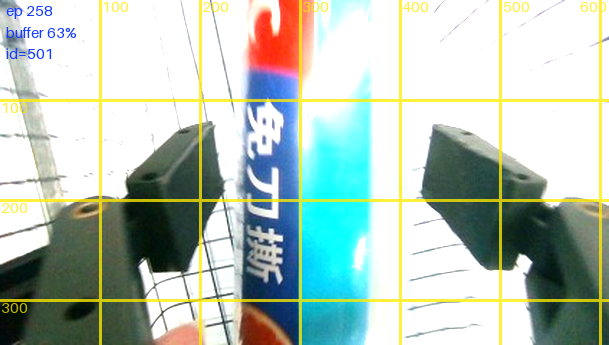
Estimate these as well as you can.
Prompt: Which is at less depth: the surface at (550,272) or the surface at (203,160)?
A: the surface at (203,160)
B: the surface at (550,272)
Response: B

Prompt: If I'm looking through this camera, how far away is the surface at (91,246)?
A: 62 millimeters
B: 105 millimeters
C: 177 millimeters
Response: A

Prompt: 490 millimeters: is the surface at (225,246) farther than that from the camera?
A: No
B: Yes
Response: A

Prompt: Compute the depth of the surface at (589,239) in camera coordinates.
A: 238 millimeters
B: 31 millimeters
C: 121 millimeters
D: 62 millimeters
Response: D

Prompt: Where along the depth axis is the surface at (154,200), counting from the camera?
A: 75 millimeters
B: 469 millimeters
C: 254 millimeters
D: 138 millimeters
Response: A

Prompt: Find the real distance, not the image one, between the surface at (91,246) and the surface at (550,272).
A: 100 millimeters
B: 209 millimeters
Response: A

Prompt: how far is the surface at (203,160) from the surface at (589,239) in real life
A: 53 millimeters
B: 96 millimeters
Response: B

